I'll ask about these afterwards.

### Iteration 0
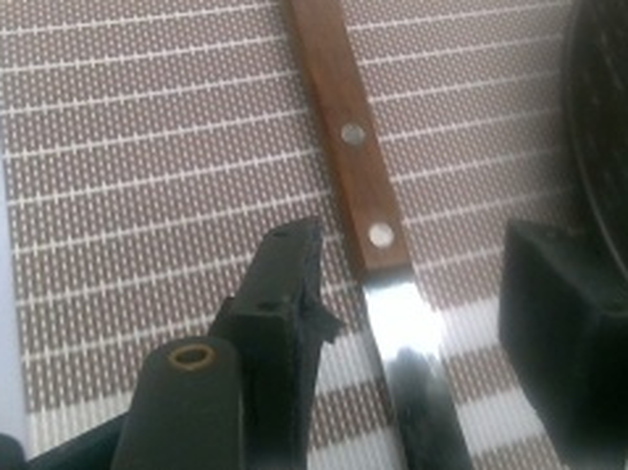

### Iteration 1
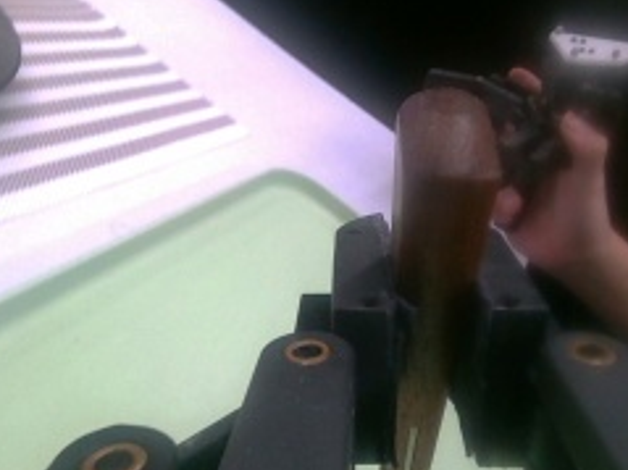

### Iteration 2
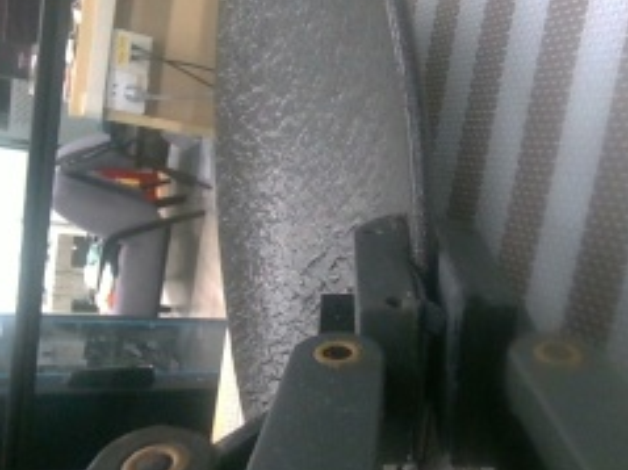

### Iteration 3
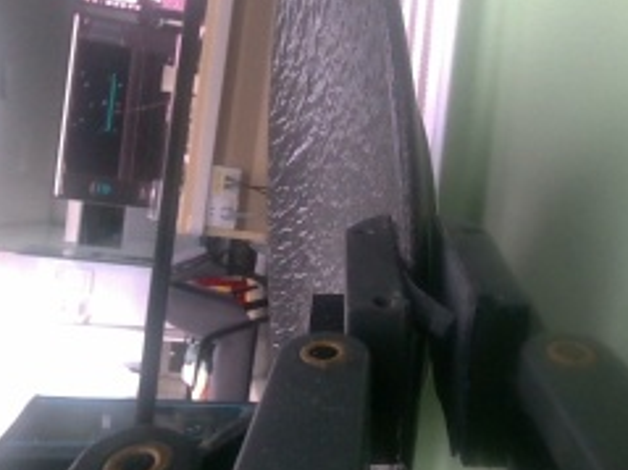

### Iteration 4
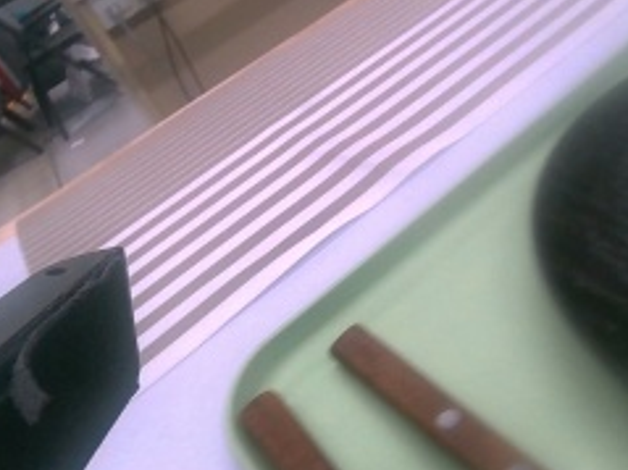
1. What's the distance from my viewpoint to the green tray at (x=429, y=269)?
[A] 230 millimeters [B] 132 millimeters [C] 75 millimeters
[A]
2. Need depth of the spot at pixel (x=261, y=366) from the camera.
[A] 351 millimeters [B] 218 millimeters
[B]
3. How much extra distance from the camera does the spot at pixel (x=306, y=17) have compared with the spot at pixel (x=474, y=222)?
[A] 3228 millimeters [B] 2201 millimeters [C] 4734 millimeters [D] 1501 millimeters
[D]
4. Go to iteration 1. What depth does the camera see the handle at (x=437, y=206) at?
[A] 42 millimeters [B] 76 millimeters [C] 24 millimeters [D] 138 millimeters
[B]
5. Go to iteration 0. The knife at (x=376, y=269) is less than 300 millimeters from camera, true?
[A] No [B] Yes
[B]
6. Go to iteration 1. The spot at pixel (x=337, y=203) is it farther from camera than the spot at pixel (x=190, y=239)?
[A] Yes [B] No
[A]
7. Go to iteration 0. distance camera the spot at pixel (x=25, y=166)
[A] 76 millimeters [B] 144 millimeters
[B]
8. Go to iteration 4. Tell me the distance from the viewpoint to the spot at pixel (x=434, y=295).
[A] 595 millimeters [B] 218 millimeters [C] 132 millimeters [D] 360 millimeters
[B]
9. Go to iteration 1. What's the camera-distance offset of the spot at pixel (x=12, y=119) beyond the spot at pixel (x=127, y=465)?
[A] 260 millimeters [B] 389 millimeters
[A]
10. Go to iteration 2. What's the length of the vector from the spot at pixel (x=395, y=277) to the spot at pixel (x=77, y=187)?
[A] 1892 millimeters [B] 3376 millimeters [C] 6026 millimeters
[B]
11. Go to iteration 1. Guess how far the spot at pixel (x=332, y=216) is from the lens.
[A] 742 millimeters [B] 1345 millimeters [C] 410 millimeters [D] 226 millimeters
[C]
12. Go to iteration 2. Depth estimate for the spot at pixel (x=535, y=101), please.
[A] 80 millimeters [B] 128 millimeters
[B]
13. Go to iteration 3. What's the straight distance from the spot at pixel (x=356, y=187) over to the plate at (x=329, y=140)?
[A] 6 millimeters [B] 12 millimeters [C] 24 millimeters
[C]
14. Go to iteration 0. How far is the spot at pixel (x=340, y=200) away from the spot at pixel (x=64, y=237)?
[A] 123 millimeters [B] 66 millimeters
[B]
